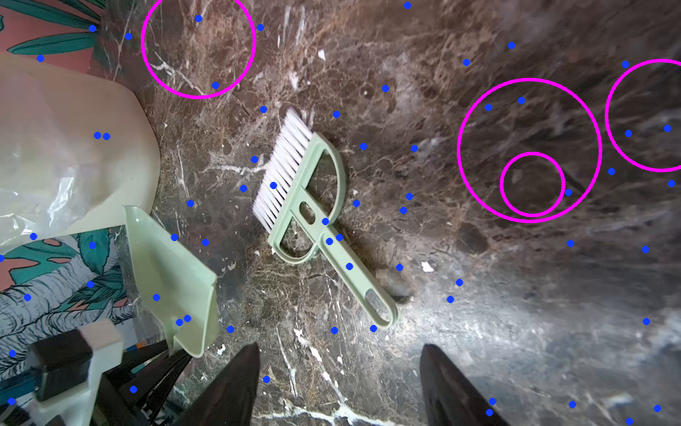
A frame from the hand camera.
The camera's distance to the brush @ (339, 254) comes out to 18 cm.
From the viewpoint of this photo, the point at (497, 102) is 12 cm away.
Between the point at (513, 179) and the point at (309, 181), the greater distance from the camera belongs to the point at (309, 181).
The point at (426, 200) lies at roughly 15 cm from the camera.
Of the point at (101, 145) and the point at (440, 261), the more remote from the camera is the point at (101, 145).
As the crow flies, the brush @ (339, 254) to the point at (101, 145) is 35 cm.
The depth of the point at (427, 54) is 13 cm.
